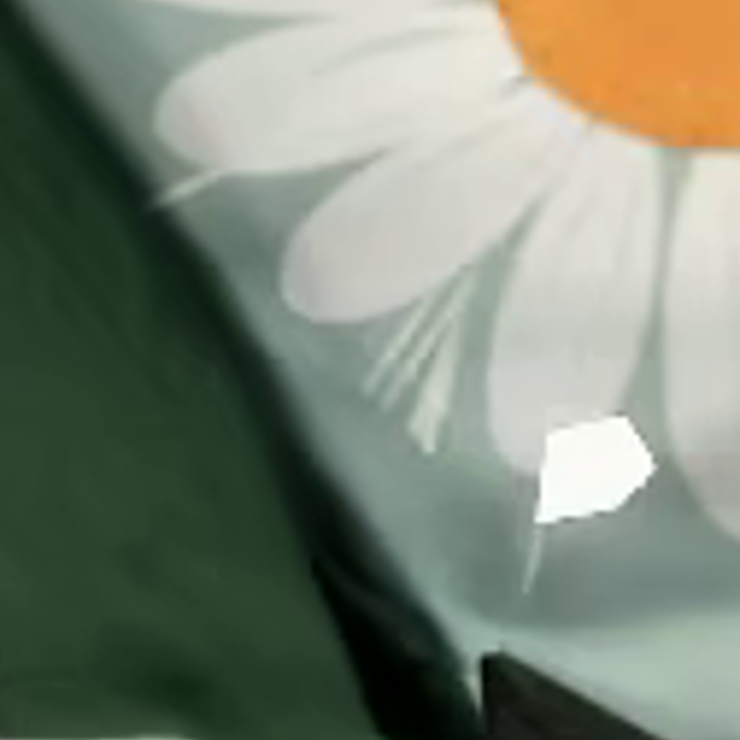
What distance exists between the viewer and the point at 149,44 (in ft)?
0.446

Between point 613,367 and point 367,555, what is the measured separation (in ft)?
0.165

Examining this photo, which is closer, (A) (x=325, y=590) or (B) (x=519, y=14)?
(B) (x=519, y=14)

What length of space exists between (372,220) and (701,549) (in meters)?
0.050

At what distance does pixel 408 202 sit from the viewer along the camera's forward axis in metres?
0.135

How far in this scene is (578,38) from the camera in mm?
115

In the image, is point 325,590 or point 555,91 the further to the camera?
point 325,590

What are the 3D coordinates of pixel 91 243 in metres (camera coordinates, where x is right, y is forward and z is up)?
(-0.032, 0.153, 0.015)

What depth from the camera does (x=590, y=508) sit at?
0.497 feet

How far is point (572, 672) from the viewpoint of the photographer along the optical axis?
0.173 meters

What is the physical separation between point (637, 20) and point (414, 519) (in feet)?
0.240

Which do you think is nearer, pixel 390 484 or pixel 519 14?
pixel 519 14

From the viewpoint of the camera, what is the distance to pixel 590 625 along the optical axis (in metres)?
0.165

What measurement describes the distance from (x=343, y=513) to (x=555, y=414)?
3.7 centimetres

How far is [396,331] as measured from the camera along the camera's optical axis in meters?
0.147

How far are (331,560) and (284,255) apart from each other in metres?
0.046

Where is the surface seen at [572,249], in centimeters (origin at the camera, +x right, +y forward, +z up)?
(1.9, 12.9, 1.1)

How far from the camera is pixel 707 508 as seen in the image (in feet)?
0.467

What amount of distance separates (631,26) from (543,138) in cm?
1.4

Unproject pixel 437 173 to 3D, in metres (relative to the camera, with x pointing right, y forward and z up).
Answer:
(0.006, 0.131, 0.019)

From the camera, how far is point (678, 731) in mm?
171
